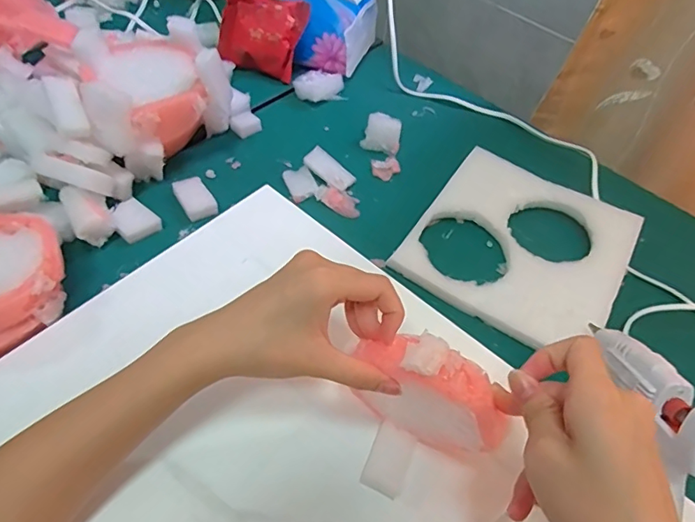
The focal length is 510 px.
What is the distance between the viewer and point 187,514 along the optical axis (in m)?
0.305

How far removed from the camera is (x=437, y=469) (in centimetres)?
33.3

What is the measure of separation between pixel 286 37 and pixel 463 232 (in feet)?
0.972

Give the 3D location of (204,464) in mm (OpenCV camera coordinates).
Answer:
(-90, 128, 319)

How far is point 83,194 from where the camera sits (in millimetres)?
419

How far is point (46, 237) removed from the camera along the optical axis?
375mm

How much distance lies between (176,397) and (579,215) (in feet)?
1.287

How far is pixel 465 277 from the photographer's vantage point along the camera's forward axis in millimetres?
436

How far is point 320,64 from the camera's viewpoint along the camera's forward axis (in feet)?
1.941

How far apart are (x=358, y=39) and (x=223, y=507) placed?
502mm

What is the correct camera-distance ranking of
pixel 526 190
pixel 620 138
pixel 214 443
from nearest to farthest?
1. pixel 214 443
2. pixel 526 190
3. pixel 620 138

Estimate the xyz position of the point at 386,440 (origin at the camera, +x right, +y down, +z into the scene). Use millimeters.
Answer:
(26, 121, 341)

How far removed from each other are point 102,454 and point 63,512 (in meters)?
0.041

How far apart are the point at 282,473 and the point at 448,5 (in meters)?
0.673

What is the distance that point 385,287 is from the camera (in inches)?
11.14

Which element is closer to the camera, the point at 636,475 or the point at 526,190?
the point at 636,475

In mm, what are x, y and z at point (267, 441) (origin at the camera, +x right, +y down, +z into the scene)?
(-53, 119, 335)

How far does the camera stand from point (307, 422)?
346mm

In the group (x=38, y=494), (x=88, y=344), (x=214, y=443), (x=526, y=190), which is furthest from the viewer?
(x=526, y=190)

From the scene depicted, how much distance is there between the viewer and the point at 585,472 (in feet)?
0.672

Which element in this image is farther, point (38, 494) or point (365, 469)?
point (365, 469)

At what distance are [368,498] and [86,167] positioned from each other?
333mm

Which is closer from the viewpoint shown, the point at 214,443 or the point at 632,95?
the point at 214,443
